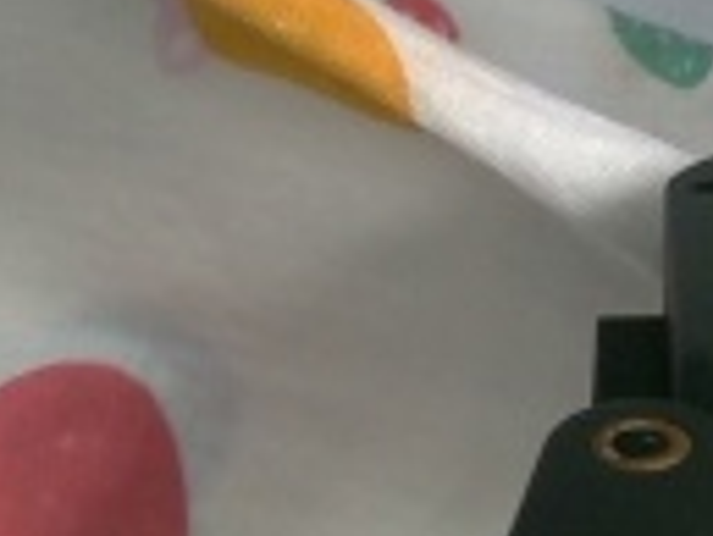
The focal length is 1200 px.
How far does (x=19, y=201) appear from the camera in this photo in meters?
0.170

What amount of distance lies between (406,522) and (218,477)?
0.026m

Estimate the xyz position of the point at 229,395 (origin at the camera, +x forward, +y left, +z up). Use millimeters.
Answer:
(168, 15, -16)

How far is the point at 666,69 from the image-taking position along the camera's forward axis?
20.1 centimetres

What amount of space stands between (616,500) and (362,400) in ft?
0.341

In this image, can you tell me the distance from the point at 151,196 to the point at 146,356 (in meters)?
0.022

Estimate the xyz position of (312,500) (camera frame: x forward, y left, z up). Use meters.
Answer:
(0.164, 0.005, -0.030)

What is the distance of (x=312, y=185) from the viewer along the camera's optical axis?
6.96 inches

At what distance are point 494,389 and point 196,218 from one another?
0.155ft

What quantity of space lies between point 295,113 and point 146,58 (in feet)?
0.070

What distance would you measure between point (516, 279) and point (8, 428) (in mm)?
68

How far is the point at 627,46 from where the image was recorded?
20.1 centimetres

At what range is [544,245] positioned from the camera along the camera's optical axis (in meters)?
0.181

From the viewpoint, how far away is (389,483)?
0.552 feet

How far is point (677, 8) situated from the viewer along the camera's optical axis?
0.682ft

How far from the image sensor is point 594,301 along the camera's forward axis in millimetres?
179

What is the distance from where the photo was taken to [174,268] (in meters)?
0.171

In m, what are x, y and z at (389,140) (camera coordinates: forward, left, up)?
(0.180, -0.005, 0.019)
